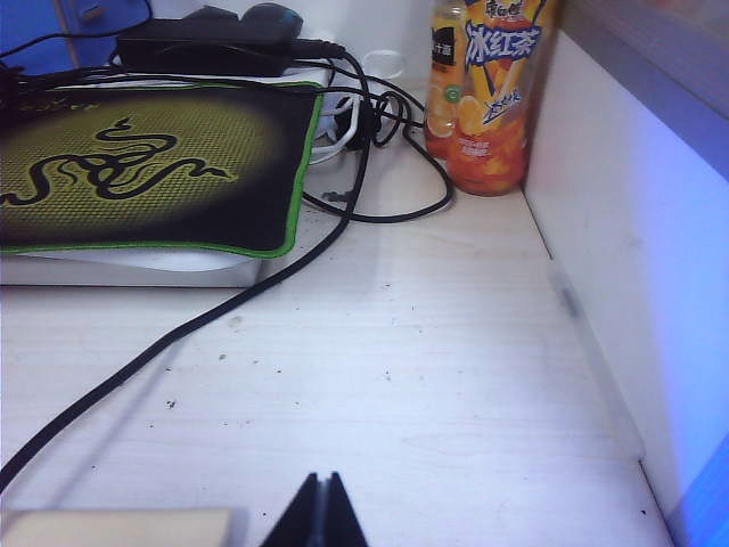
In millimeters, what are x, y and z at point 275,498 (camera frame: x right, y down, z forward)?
(-43, 101, 232)

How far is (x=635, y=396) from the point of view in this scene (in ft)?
0.855

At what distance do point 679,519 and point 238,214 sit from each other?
0.857ft

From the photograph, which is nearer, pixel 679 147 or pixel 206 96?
pixel 679 147

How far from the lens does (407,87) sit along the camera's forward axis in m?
0.643

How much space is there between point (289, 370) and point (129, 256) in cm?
10.6

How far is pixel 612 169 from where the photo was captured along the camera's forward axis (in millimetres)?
291

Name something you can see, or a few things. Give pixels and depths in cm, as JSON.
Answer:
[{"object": "partition wall", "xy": [638, 228], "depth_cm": 26.0}]

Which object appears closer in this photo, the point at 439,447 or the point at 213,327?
the point at 439,447

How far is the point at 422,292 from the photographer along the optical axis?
0.346 m

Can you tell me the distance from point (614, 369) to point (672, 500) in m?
0.074

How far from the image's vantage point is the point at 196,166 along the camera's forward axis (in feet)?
1.124

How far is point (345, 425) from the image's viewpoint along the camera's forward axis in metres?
0.262

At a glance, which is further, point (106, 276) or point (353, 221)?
point (353, 221)

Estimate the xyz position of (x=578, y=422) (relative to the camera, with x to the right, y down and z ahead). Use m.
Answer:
(0.106, 0.077, 0.266)

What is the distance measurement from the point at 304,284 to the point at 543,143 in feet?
0.708

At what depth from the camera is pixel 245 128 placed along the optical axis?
15.41 inches

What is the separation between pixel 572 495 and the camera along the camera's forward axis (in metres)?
0.234
